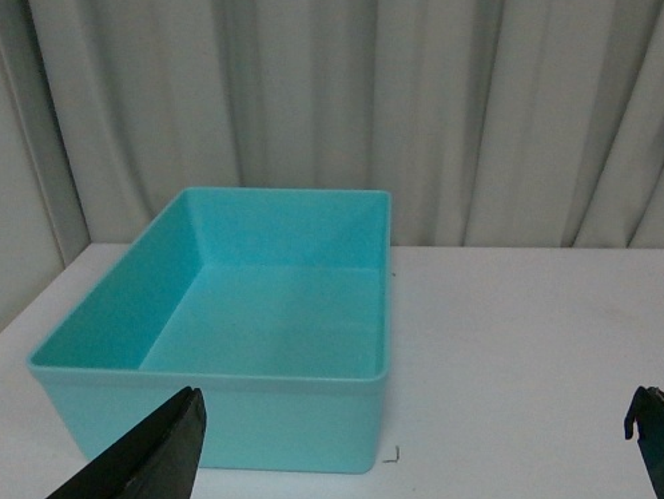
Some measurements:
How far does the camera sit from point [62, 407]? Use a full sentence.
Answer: From where the picture was taken, point [62, 407] is about 14.6 inches away.
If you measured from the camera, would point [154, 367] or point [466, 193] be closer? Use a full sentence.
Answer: Measured from the camera, the closer of point [154, 367] and point [466, 193] is point [154, 367].
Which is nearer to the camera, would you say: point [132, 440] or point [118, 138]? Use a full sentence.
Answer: From the camera's viewpoint, the closer of point [132, 440] and point [118, 138] is point [132, 440].
